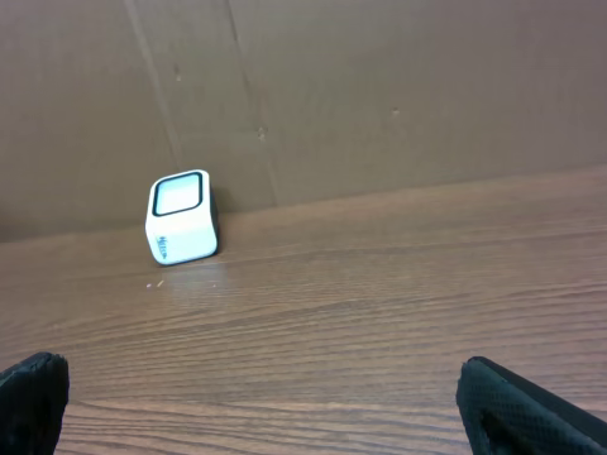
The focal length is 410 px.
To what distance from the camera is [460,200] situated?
547 millimetres

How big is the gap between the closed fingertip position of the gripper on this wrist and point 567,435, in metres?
0.057

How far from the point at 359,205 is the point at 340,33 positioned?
0.228 m

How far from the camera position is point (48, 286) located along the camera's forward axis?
0.553 metres

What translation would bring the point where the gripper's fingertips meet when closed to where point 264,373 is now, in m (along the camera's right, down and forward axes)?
(-0.023, 0.087, 0.246)

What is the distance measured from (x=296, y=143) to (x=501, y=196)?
279 millimetres

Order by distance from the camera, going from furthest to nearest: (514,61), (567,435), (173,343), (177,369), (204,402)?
(514,61), (173,343), (177,369), (204,402), (567,435)

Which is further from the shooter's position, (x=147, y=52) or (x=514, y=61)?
(x=147, y=52)

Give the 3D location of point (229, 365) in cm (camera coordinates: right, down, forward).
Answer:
(-6.5, 12.1, 35.5)

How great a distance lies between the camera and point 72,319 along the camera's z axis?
0.468 metres

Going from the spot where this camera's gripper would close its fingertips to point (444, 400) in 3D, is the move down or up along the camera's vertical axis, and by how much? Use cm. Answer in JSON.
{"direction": "down", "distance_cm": 8.4}

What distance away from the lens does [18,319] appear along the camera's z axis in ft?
1.599

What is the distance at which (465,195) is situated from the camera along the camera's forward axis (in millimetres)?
556

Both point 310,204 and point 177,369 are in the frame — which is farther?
point 310,204

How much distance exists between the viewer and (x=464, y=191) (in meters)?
0.567

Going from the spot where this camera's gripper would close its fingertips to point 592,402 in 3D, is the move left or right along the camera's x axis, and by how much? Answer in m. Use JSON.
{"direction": "right", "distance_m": 0.189}

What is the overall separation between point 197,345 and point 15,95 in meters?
0.556

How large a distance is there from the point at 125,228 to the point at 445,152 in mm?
530

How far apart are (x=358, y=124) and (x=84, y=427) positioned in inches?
18.75

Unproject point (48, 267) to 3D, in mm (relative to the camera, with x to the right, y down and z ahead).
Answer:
(-403, 63, 611)

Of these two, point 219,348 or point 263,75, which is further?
point 263,75

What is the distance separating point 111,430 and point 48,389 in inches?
11.03

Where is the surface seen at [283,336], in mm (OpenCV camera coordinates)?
(-19, 100, 376)

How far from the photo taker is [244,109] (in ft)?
1.933

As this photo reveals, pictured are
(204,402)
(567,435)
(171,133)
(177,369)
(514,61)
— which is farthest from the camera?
(171,133)

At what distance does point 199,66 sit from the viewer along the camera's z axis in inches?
22.38

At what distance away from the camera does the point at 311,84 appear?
1.842 feet
